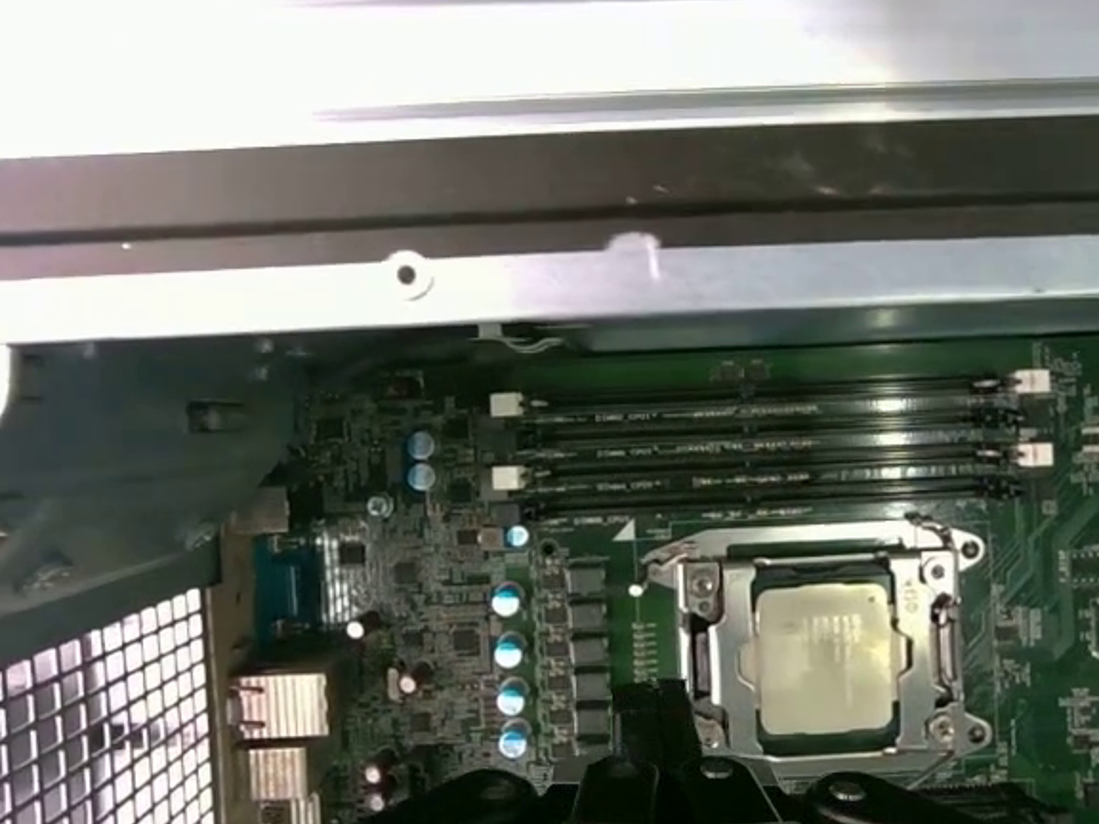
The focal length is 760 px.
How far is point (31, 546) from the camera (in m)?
0.101
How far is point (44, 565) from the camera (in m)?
0.107
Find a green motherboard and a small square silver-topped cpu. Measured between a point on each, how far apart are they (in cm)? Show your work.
Green motherboard: at (519, 479), depth ≈ 20.9 cm
Small square silver-topped cpu: at (825, 643), depth ≈ 21.8 cm
Difference in the image plane ≈ 9.9 cm
Depth difference = 21.8 − 20.9 = 0.9 cm
Total distance = √(difference in the image plane² + depth difference²) = √(9.9² + 0.9²) = 9.9 cm
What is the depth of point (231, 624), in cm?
19.8
